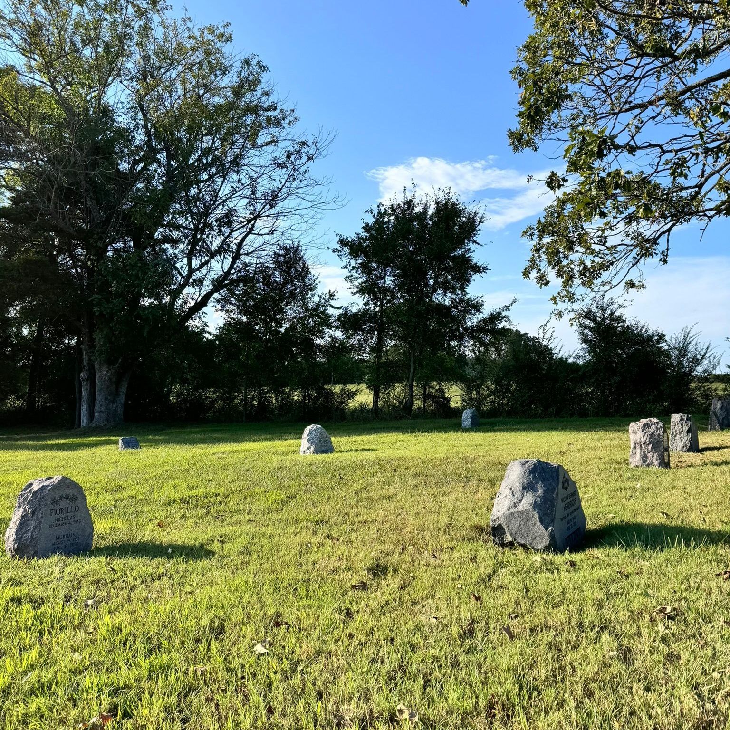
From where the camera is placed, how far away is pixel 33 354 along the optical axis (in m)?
29.0

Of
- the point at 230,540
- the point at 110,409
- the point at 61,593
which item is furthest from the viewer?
the point at 110,409

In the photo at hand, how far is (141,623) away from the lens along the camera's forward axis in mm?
4172

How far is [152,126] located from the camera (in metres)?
24.4

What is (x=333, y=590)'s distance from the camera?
4.73 metres

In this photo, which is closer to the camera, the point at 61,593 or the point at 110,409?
the point at 61,593

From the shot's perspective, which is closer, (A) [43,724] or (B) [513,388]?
(A) [43,724]

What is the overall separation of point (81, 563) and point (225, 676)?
299cm

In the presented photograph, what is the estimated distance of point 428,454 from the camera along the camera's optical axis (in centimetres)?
1266

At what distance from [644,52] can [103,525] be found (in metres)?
11.6

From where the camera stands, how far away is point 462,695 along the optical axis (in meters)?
3.20

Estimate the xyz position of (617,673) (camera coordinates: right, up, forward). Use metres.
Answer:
(1.65, -2.02, 3.42)

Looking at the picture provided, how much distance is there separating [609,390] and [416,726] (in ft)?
76.6

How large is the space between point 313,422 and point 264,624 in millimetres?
21531

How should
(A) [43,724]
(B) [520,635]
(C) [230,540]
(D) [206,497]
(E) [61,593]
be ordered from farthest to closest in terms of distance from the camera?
(D) [206,497], (C) [230,540], (E) [61,593], (B) [520,635], (A) [43,724]

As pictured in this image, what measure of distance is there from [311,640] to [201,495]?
5460mm

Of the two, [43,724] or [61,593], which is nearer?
[43,724]

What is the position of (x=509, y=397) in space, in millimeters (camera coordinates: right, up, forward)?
(6932, -1559, 25094)

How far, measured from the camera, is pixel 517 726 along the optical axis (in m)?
2.93

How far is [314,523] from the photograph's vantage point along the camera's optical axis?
22.8 ft

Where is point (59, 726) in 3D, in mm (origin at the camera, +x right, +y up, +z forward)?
(-1771, -2095, 3033)

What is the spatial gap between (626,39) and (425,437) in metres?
11.1

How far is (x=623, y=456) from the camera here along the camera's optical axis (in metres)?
11.4
